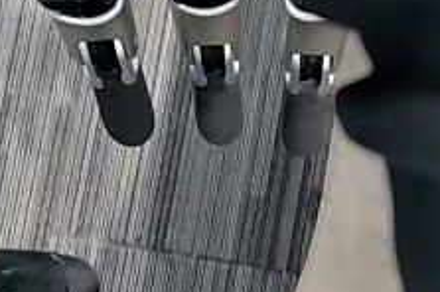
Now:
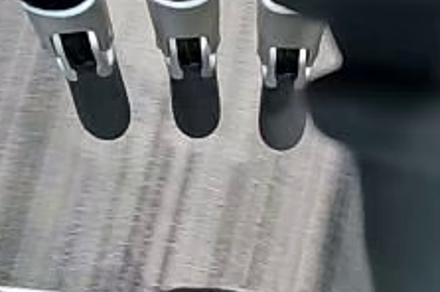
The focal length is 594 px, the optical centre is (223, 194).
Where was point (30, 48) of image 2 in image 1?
out of view
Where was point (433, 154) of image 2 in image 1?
on the gripper
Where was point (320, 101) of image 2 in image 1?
on the gripper
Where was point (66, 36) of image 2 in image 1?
on the gripper
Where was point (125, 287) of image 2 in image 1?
out of view
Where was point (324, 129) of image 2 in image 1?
on the gripper
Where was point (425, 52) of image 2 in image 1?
on the gripper
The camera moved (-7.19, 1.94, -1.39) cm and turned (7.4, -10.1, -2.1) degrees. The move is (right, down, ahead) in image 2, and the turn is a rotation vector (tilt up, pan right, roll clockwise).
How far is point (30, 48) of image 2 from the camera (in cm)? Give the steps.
In image 1: out of view, so can't triangulate
Depth ~ 65.3 cm
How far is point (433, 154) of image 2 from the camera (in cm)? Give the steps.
In image 1: it moves with the camera, so can't triangulate
Depth ~ 6.2 cm
